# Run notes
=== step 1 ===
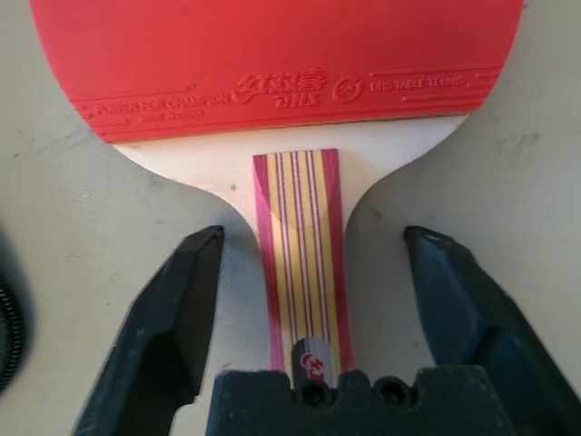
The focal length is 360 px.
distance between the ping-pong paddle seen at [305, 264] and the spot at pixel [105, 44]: 3.4 in
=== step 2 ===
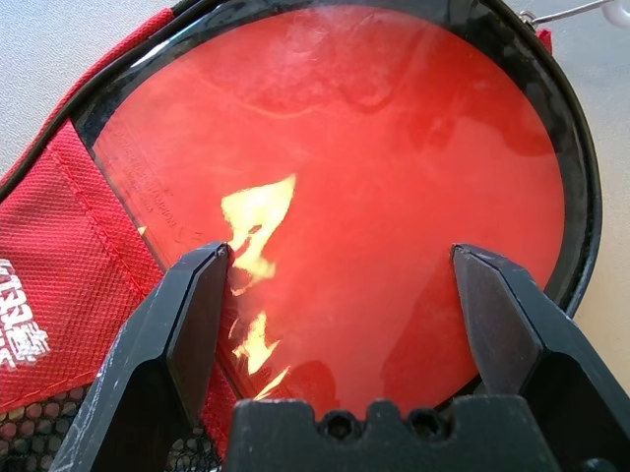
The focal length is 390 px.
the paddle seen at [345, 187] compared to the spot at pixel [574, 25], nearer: The paddle seen at [345, 187]
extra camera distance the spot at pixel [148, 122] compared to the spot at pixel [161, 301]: 1.9 in
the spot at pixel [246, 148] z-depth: 5.3 in
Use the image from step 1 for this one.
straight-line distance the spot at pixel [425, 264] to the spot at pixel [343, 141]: 1.7 in
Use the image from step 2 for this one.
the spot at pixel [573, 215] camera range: 5.2 in
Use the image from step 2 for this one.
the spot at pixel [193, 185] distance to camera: 5.1 in
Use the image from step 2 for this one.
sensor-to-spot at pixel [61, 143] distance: 5.0 in
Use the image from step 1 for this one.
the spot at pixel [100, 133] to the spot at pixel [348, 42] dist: 3.1 in
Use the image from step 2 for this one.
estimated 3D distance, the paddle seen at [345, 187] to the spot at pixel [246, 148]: 1.5 in
